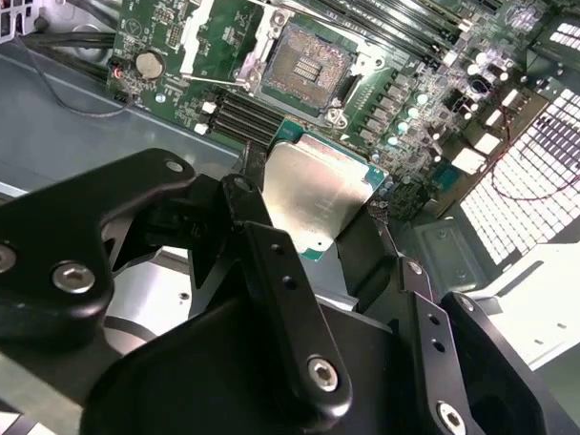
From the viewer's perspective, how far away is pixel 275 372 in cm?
6.6

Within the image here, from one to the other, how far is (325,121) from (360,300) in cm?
21.8

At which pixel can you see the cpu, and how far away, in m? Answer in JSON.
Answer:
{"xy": [314, 199], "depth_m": 0.149}

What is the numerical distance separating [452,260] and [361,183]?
0.171 m

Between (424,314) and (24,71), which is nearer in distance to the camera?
(424,314)

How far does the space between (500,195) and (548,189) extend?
0.124ft

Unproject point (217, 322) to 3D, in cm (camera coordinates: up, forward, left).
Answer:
(-2.1, 7.3, 1.4)

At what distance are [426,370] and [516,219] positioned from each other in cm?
22.7

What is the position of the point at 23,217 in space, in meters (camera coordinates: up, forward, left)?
(0.000, 0.068, 0.049)

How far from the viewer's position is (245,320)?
7.7 cm

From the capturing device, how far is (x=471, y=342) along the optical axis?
0.105 metres

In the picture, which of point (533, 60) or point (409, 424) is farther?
point (533, 60)

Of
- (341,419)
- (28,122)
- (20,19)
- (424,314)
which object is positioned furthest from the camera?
(20,19)

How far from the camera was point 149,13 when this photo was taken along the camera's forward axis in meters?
0.273

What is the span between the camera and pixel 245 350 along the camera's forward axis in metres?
0.071

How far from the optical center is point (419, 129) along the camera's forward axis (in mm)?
323

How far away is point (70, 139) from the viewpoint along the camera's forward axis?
249 millimetres

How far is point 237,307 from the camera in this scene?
7.9cm
